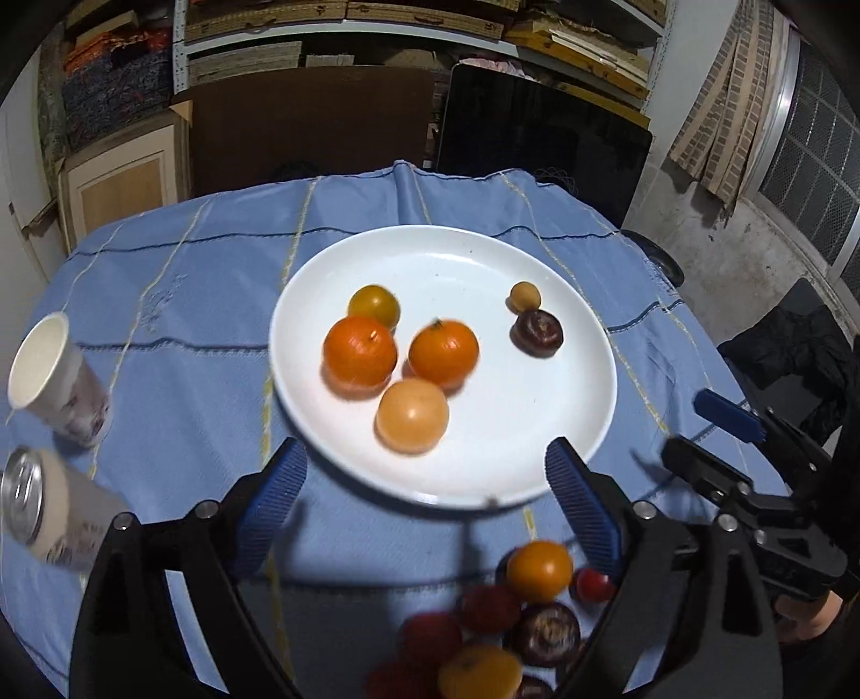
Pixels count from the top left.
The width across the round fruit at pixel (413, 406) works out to 1.6 inches.
